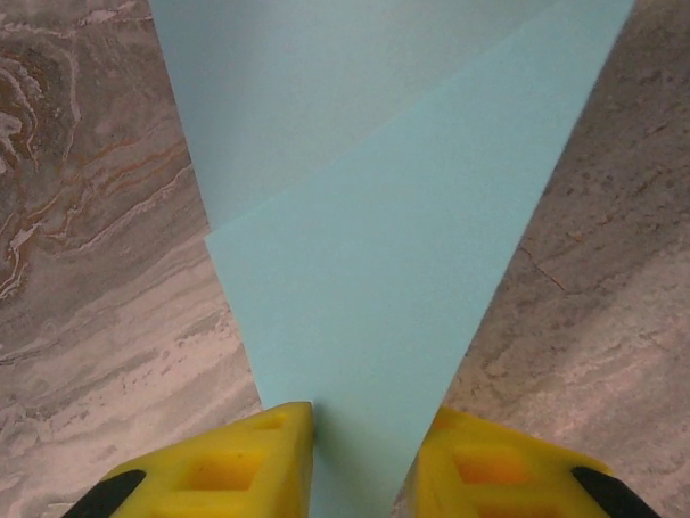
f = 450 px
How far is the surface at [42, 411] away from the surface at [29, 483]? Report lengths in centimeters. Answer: roughly 2.1 cm
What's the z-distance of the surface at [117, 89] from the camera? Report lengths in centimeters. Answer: roughly 12.3 cm
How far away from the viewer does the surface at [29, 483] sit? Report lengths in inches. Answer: roughly 5.0 in
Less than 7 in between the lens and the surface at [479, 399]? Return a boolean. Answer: true
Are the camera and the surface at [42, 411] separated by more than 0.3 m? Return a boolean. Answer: false
